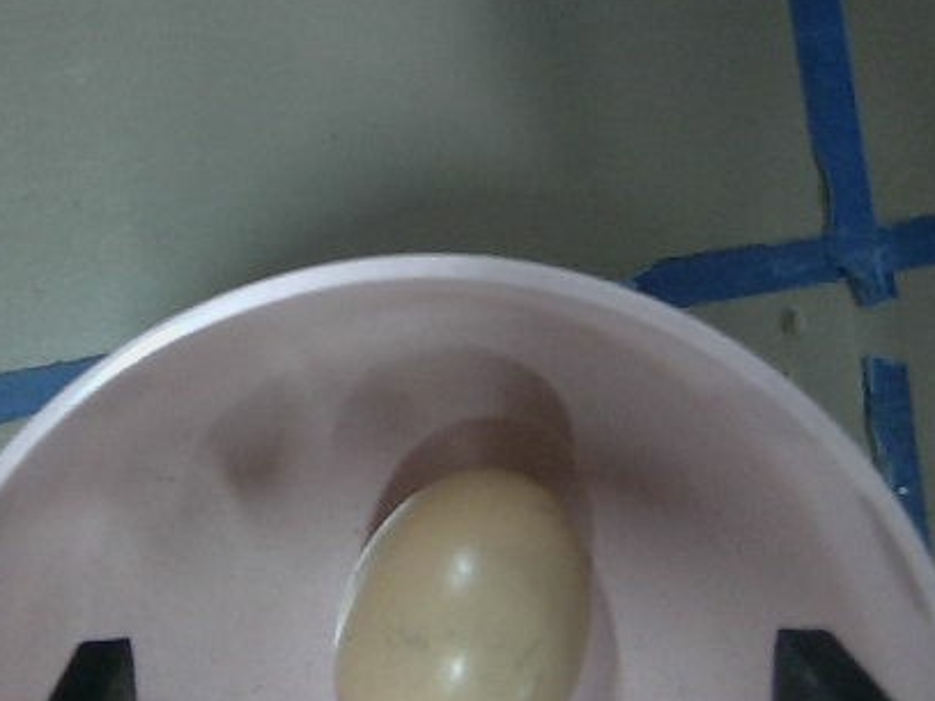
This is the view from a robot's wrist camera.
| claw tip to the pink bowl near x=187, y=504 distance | 0.062 m. |
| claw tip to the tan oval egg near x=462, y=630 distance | 0.018 m. |
